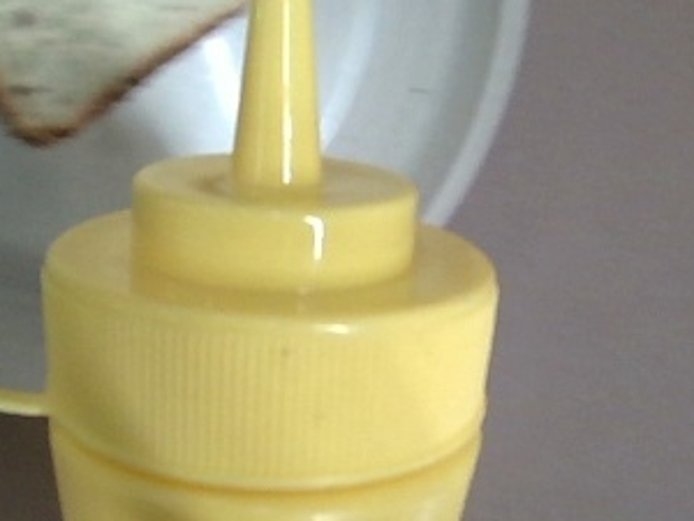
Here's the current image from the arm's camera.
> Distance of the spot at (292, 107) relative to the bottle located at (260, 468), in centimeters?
roughly 4.2 centimeters
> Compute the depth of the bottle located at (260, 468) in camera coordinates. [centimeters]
roughly 9.5 centimeters
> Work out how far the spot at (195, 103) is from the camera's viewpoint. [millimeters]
roughly 223 millimeters
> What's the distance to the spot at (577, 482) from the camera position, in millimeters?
roughly 279 millimeters
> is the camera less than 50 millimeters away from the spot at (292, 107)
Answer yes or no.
no
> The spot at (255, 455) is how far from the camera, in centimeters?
roughly 9.5 centimeters
